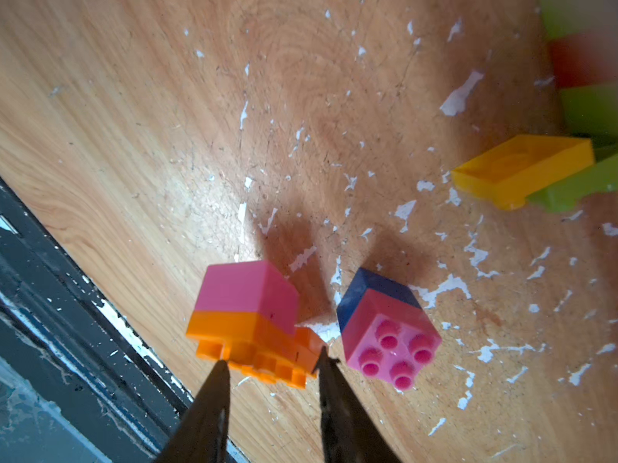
If I want to set a napkin beside the blue brick at [377, 284] on the side facing the hollow yellow brick at [520, 170], which side of the blue brick at [377, 284] is that in the image, left or right? right
Which horizontal direction in the camera image points from the hollow yellow brick at [520, 170] toward the blue brick at [377, 284]: left or right? left
Ranked by vertical place in the image, with rank 1 nearest the top edge, which of the hollow yellow brick at [520, 170] or the blue brick at [377, 284] has the higher-numbered rank? the blue brick
